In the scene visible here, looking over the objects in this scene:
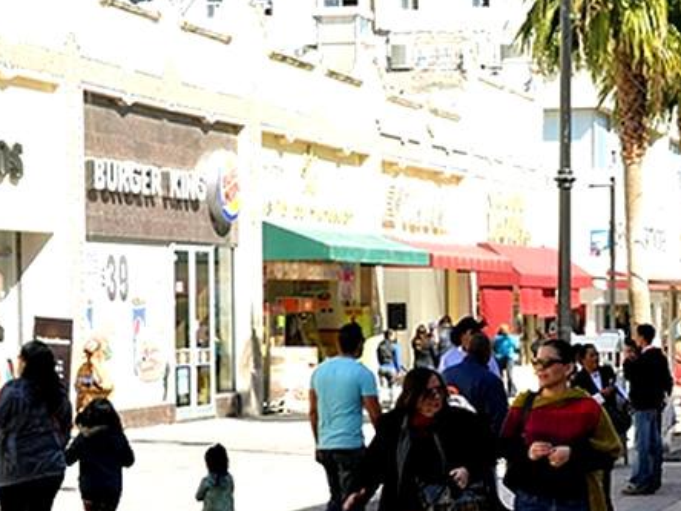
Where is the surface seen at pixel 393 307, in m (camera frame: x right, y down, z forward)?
(1.23, 1.21, 45.08)

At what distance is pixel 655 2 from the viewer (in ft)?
102

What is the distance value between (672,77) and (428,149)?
1241 centimetres

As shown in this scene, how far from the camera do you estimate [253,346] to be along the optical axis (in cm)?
3523

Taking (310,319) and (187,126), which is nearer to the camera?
(187,126)

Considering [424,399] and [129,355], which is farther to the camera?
[129,355]

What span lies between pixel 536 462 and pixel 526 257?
4047cm

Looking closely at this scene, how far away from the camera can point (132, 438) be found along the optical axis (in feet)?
94.7

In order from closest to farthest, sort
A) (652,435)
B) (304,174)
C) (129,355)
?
(652,435), (129,355), (304,174)

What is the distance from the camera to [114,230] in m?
30.2

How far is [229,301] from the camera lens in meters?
34.8

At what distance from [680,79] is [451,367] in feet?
73.8

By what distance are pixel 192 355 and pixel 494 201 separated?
61.0ft

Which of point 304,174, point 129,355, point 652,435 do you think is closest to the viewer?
point 652,435

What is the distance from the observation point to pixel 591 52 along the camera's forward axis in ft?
103

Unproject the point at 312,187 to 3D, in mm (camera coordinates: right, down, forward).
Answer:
(-553, -1319, 38053)

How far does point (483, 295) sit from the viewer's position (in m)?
48.5

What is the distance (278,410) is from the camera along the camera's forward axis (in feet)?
118

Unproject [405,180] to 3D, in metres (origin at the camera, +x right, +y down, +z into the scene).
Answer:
(1.47, -1.69, 43.68)

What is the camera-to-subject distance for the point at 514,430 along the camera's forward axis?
10156 mm

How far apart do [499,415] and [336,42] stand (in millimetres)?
34618

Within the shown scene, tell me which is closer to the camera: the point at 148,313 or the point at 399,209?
the point at 148,313

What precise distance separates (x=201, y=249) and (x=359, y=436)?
786 inches
